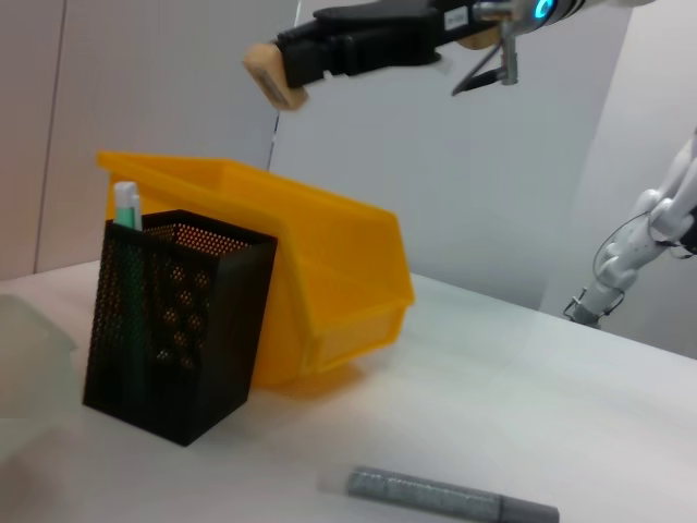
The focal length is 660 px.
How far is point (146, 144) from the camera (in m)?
0.65
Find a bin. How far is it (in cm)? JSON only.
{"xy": [340, 294], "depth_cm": 53.1}
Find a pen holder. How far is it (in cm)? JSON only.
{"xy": [185, 282], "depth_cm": 34.4}
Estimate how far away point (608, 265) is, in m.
1.85
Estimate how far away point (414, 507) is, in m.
0.35
